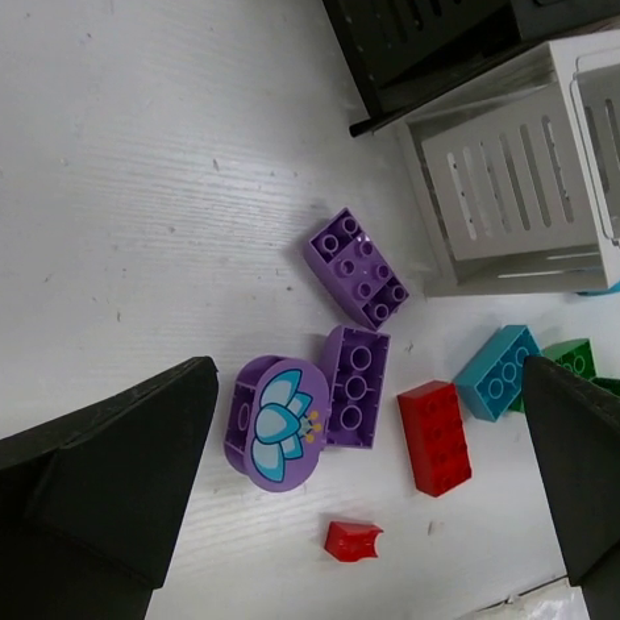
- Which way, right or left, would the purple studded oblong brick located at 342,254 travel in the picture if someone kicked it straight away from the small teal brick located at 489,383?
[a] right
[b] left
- b
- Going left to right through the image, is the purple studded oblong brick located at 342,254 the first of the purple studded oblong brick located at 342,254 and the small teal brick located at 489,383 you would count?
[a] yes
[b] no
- a
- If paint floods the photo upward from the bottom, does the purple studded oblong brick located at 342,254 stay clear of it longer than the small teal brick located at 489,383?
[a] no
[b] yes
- b
